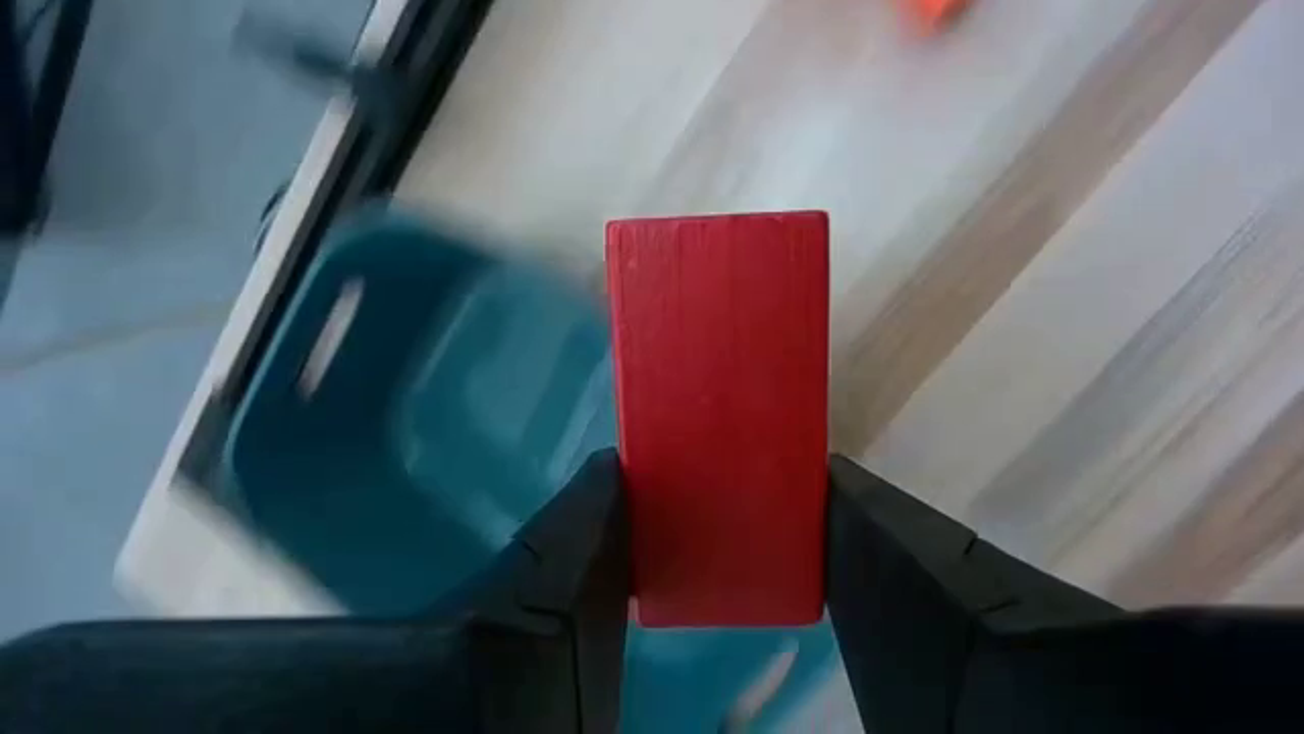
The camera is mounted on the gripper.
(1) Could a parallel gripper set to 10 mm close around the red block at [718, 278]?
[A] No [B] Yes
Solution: [A]
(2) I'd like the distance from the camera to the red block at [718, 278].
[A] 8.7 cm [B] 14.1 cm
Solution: [A]
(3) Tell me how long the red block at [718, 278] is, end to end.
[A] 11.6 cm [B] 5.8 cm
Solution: [B]
